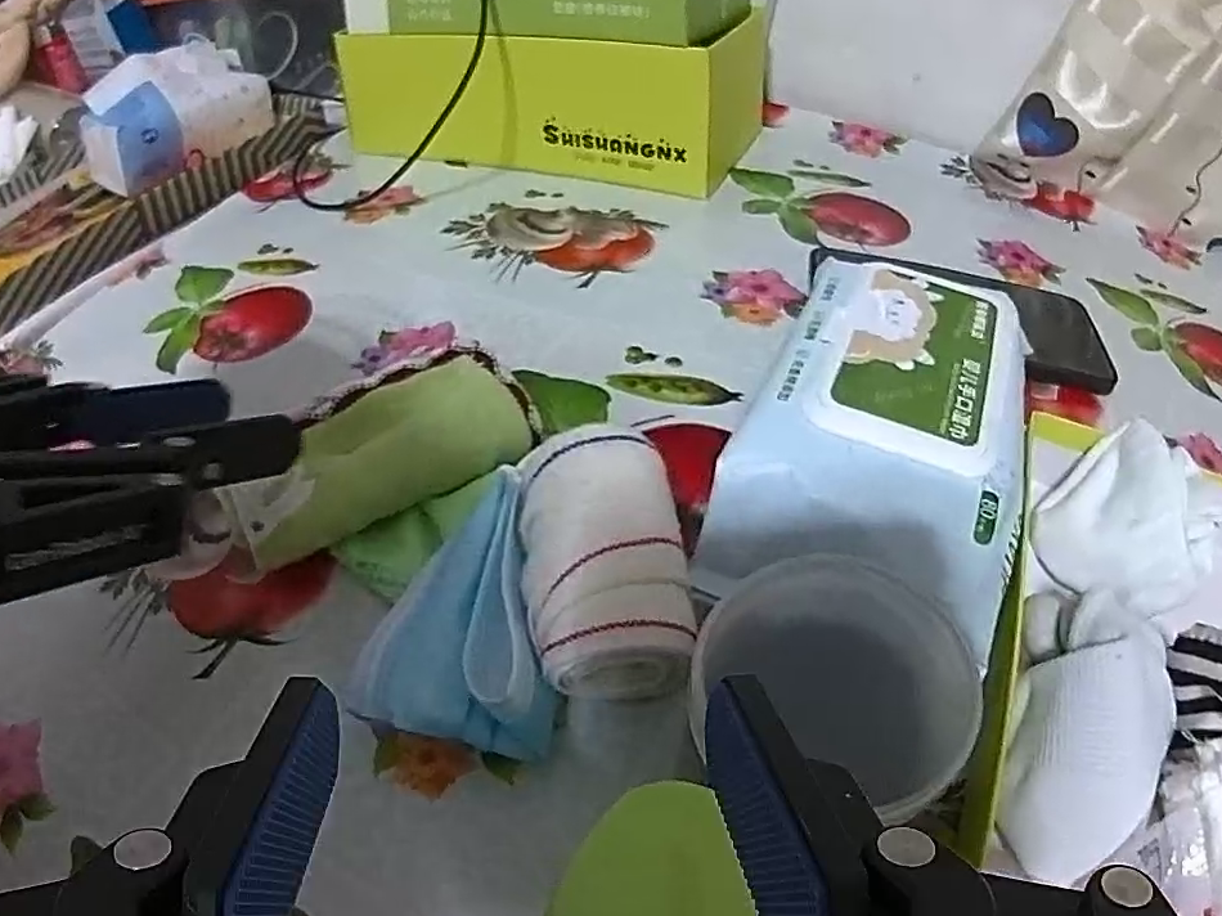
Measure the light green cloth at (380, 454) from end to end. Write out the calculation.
Actual size ≈ 10.7 cm
Opposite edges: (238, 518), (515, 395)
Size in pixels = √((515 − 238)² + (518 − 395)²) = 303 px
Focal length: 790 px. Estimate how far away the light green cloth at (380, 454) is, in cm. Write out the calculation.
Depth = focal length × actual size / size in pixels = 790 × 10.7 / 303 = 27.9 cm
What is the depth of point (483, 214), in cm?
45.1
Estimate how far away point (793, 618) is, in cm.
18.0
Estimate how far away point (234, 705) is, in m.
0.24
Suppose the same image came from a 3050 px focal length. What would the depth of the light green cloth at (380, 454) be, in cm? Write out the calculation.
Depth = focal length × actual size / size in pixels = 3050 × 10.7 / 303 = 107.7 cm
